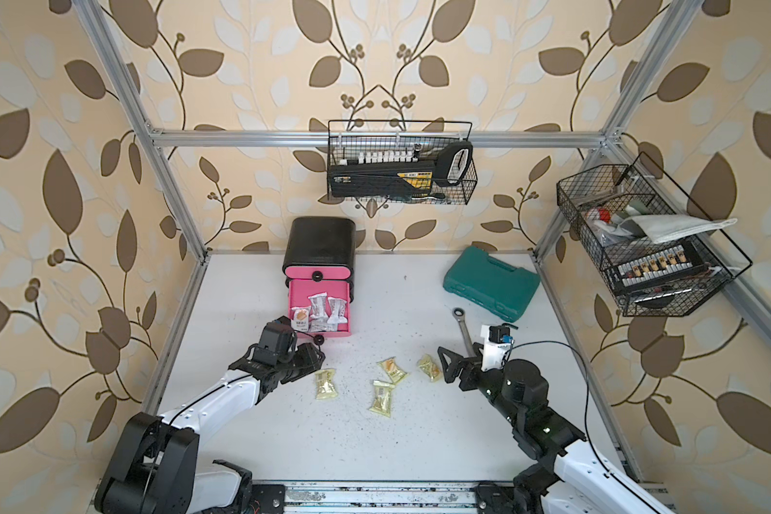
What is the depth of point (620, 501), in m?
0.485
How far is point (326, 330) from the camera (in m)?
0.965
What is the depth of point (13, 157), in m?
0.585
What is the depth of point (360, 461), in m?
0.816
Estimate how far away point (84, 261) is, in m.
0.737
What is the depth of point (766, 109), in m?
0.592
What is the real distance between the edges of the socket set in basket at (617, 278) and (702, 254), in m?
0.132
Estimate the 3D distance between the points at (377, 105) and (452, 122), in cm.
19.7
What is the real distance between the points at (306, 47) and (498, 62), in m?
0.436
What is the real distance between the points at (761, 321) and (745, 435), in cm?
22.0
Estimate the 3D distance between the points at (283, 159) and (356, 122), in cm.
22.9
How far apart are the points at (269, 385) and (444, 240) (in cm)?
82.1
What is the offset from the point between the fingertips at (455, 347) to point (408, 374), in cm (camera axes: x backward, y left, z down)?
-12.8, 8.5, 9.3
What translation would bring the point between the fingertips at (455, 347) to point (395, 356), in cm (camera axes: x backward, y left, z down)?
-16.8, 11.5, 5.4
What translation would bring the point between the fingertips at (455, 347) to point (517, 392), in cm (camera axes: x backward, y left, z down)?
20.3, -4.4, 4.1
